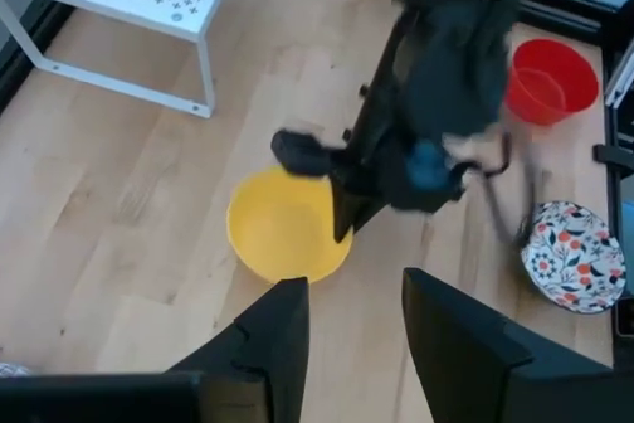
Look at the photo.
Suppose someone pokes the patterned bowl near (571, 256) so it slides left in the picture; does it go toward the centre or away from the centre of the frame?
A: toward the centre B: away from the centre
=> A
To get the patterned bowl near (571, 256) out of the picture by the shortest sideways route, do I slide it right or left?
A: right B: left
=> A
